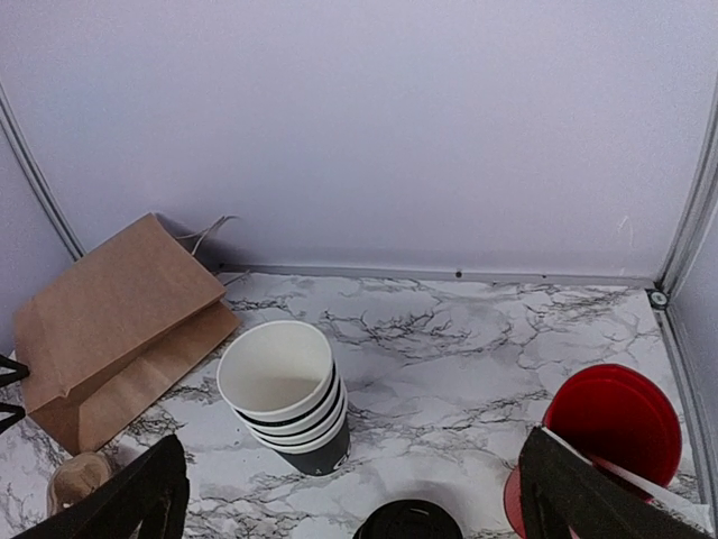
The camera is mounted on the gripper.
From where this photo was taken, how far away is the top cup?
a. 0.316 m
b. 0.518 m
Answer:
a
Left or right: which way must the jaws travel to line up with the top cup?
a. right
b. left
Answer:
b
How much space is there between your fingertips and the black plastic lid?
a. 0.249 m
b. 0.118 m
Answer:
a
